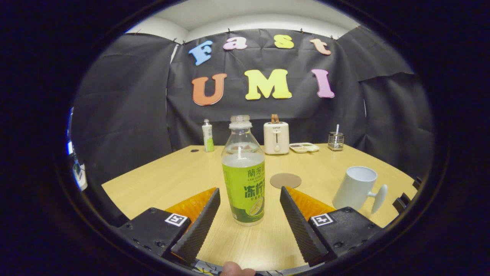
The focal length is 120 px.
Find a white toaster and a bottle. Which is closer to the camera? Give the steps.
White toaster: pixel (276, 129), depth ≈ 55.7 cm
Bottle: pixel (242, 154), depth ≈ 14.9 cm
Comparison: 14.9 < 55.7
Closer: bottle
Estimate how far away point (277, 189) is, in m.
0.300
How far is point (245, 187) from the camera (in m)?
0.148
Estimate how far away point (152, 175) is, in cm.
34.5
